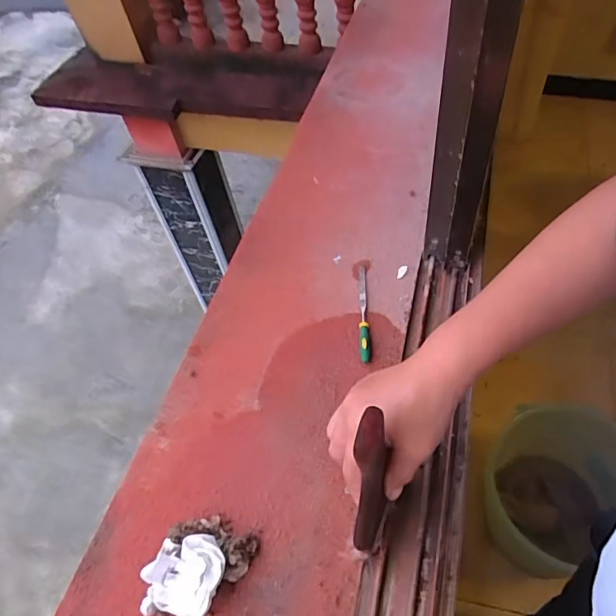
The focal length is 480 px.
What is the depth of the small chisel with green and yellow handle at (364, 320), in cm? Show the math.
Opposite edges: (361, 266), (366, 364)
Actual span ≈ 12.1 cm
Span in the image = √((366 − 361)² + (364 − 266)²) = 98 px
Depth = focal length × actual span ÷ span in the image = 480 × 12.1 ÷ 98 = 59.3 cm
